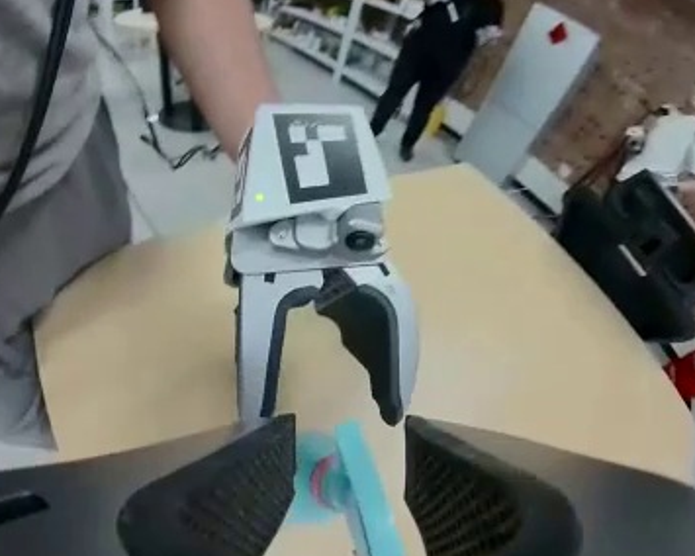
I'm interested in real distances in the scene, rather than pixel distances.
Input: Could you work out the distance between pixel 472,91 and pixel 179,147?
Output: 280.8 centimetres
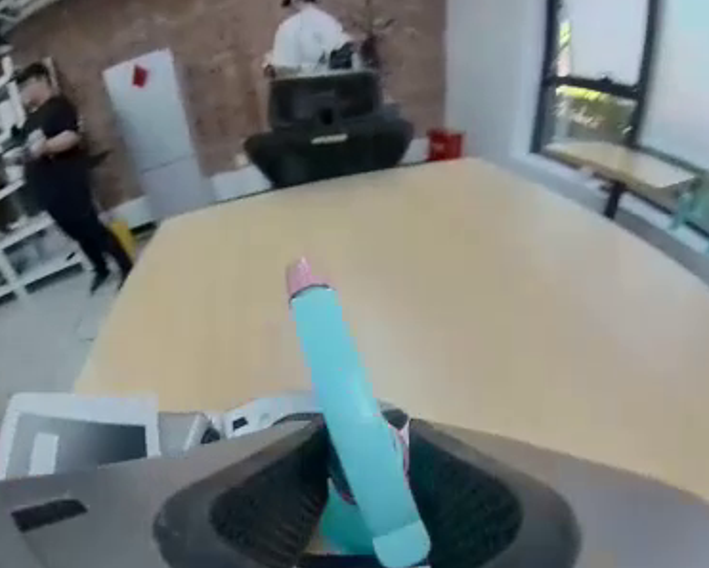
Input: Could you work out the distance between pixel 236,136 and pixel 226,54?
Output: 78.3 centimetres
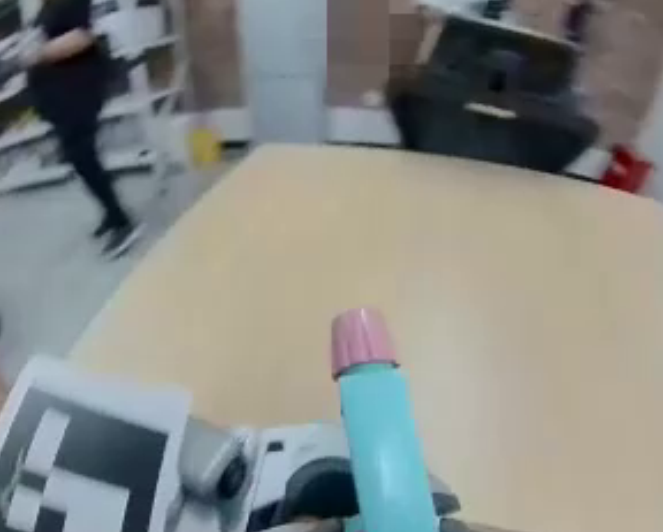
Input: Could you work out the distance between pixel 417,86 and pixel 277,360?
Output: 67.6 centimetres
